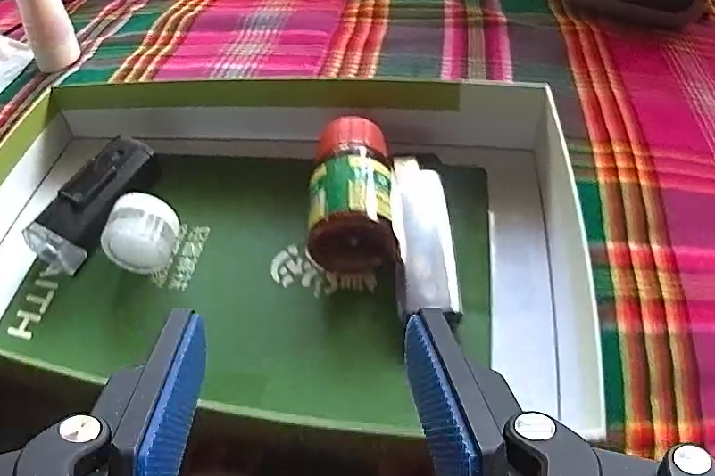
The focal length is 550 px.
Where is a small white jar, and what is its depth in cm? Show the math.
Position in the image: (138, 233)
Endpoints: (107, 219), (177, 248)
Size in pixels = √((177 - 107)² + (248 - 219)²) = 76 px
Real size ≈ 2.9 cm
Distance = focal length × real size / size in pixels = 550 × 2.9 / 76 = 21.0 cm
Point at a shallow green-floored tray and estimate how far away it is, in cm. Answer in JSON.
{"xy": [561, 211], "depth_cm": 18.0}
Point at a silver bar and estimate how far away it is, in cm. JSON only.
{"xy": [428, 247], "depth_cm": 18.8}
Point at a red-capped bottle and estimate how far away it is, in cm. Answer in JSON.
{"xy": [348, 202], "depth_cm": 18.1}
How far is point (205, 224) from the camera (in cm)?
22.5
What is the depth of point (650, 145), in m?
0.226
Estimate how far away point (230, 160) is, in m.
0.251
